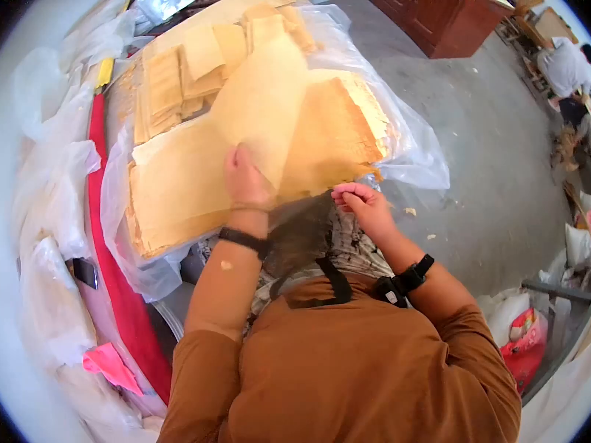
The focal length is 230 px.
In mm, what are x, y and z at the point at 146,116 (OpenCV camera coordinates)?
(-433, -304, 501)

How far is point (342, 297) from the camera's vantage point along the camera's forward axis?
1.174 feet

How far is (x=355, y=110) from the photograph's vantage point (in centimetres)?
50.5

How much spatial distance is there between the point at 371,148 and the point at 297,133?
17.7 cm

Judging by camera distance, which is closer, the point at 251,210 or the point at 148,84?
the point at 251,210

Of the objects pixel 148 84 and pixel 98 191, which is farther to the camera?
pixel 148 84

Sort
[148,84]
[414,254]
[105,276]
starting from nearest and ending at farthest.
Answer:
1. [414,254]
2. [105,276]
3. [148,84]

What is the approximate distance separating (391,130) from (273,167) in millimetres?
324

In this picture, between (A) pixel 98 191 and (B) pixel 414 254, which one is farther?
(A) pixel 98 191

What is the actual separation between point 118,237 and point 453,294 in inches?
33.62

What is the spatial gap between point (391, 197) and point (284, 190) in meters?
0.682

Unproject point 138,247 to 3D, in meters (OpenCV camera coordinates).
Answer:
(-0.456, 0.075, 0.544)

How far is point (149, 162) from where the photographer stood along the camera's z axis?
1.767ft

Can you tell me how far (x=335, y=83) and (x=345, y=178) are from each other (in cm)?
26.0

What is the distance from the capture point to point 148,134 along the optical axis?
51.4 centimetres

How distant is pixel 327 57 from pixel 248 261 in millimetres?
592

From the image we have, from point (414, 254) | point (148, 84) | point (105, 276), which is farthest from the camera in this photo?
point (148, 84)

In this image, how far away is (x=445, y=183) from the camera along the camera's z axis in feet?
1.643

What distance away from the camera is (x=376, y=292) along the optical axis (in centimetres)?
36.2

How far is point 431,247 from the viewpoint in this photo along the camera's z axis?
0.953 metres

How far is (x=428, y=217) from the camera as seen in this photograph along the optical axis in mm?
950

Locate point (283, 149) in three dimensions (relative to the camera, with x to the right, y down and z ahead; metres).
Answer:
(-0.024, -0.147, 0.446)

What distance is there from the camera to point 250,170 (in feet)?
1.180
